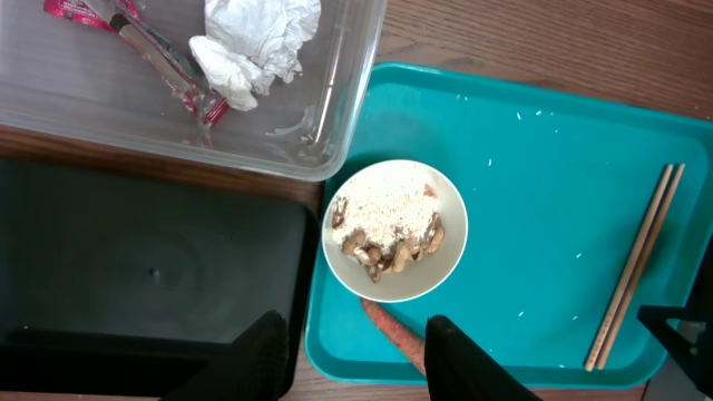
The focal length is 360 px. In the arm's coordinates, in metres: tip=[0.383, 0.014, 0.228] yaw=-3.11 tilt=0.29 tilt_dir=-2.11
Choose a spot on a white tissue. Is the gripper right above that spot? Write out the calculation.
White tissue: at (259, 29)
Where the gripper would land: (315, 185)
Error right in the picture ~ -0.039 m
Error up in the picture ~ 0.117 m
Picture right, in the arm's axes = (cos(yaw), sin(yaw)) = (cos(-3.11), sin(-3.11)) = (-1.000, -0.032)
Picture up, in the arm's axes = (-sin(yaw), cos(yaw)) = (0.032, -1.000)
Move = error right * picture right + error up * picture up = -0.039 * (-1.000, -0.032) + 0.117 * (0.032, -1.000) = (0.043, -0.116) m
Target = tip + move = (0.383, 0.014) + (0.043, -0.116) = (0.426, -0.102) m
Length of the move = sqrt(0.043**2 + (-0.116)**2) = 0.124 m
Lined up (within 0.02 m)? 0.124 >= 0.02, so no
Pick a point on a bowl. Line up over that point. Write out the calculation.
Bowl: at (402, 285)
Where the gripper would land: (315, 185)
Error right in the picture ~ 0.073 m
Error up in the picture ~ -0.083 m
Picture right, in the arm's axes = (cos(yaw), sin(yaw)) = (cos(-3.11), sin(-3.11)) = (-1.000, -0.032)
Picture up, in the arm's axes = (-sin(yaw), cos(yaw)) = (0.032, -1.000)
Move = error right * picture right + error up * picture up = 0.073 * (-1.000, -0.032) + (-0.083) * (0.032, -1.000) = (-0.076, 0.081) m
Target = tip + move = (0.383, 0.014) + (-0.076, 0.081) = (0.307, 0.095) m
Length of the move = sqrt((-0.076)**2 + 0.081**2) = 0.111 m
Already lined up (within 0.02 m)? 0.111 >= 0.02, so no
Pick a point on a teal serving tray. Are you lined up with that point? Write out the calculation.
Teal serving tray: at (553, 157)
Where the gripper would land: (315, 185)
Error right in the picture ~ 0.228 m
Error up in the picture ~ 0.025 m
Picture right, in the arm's axes = (cos(yaw), sin(yaw)) = (cos(-3.11), sin(-3.11)) = (-1.000, -0.032)
Picture up, in the arm's axes = (-sin(yaw), cos(yaw)) = (0.032, -1.000)
Move = error right * picture right + error up * picture up = 0.228 * (-1.000, -0.032) + 0.025 * (0.032, -1.000) = (-0.227, -0.032) m
Target = tip + move = (0.383, 0.014) + (-0.227, -0.032) = (0.156, -0.018) m
Length of the move = sqrt((-0.227)**2 + (-0.032)**2) = 0.229 m
Lined up (within 0.02 m)? 0.229 >= 0.02, so no
